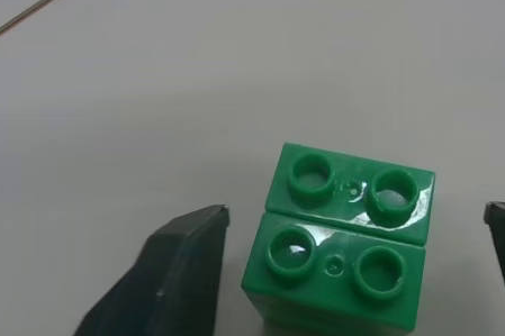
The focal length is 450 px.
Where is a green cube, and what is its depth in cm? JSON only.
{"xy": [343, 251], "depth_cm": 8.5}
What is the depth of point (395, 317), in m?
0.079
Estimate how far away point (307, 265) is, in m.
0.082
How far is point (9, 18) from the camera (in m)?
0.153
